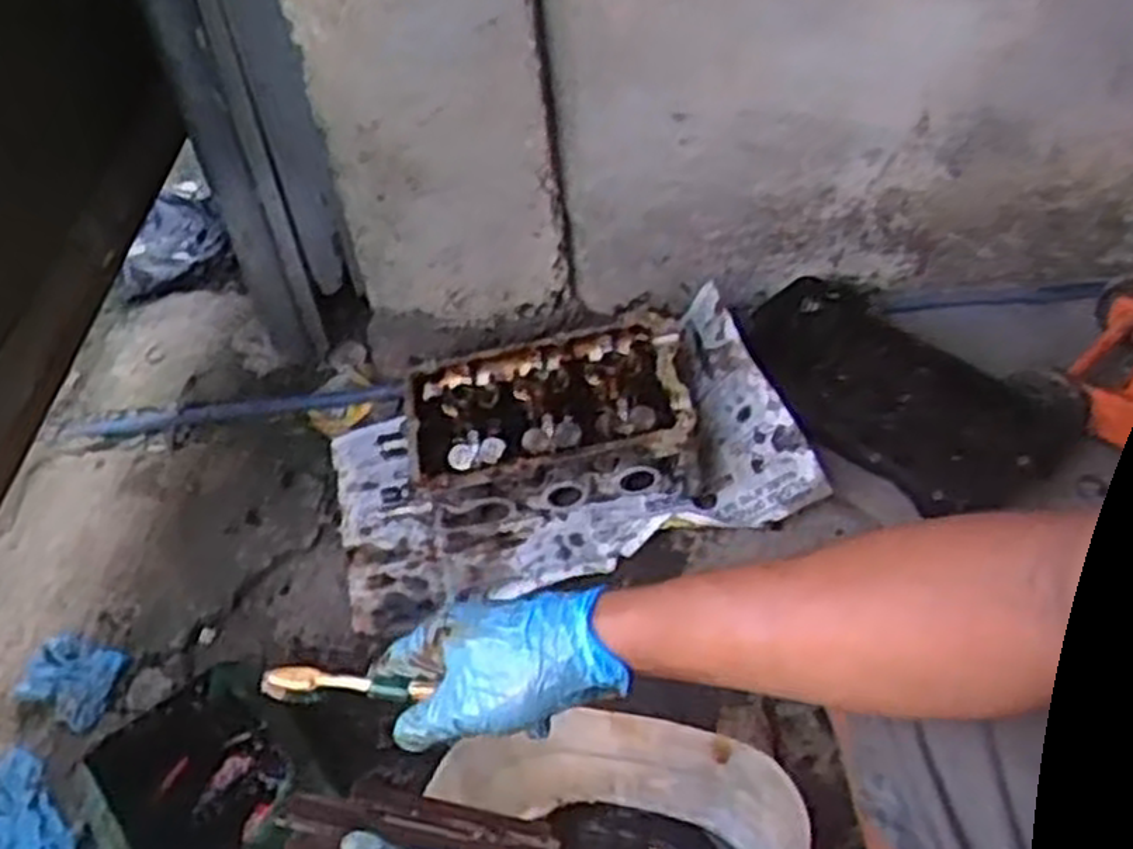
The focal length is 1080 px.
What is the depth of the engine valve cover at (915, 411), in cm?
120.5
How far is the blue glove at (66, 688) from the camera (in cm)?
115.8
